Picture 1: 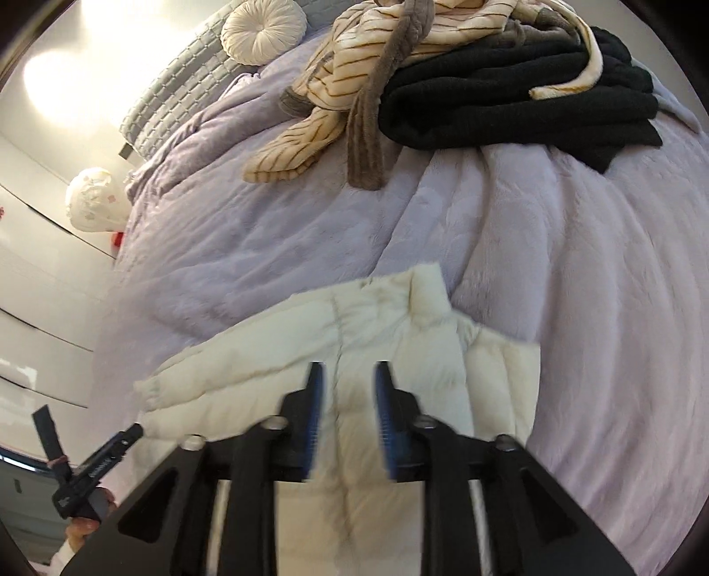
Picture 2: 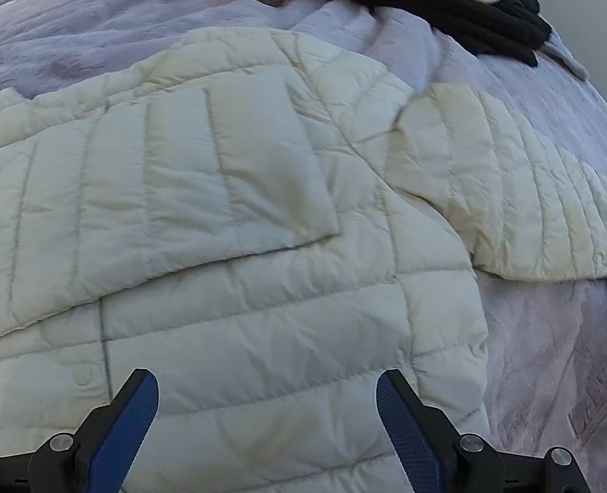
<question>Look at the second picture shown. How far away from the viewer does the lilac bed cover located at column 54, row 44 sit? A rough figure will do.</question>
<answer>263 millimeters</answer>
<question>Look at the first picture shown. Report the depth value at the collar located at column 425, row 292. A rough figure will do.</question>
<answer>171 millimeters</answer>
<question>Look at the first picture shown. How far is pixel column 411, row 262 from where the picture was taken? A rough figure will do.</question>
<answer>224 millimeters</answer>
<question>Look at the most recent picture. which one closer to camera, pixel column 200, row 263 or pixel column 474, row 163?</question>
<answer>pixel column 200, row 263</answer>
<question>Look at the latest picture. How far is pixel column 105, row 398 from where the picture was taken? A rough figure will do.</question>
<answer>114 millimeters</answer>
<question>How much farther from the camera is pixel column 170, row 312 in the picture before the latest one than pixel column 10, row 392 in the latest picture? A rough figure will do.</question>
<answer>274 millimeters</answer>
